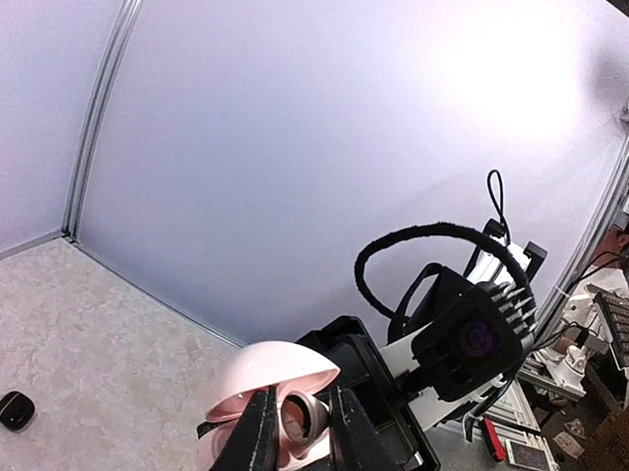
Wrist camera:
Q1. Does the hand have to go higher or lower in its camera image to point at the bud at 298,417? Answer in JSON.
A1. {"estimate": "down"}

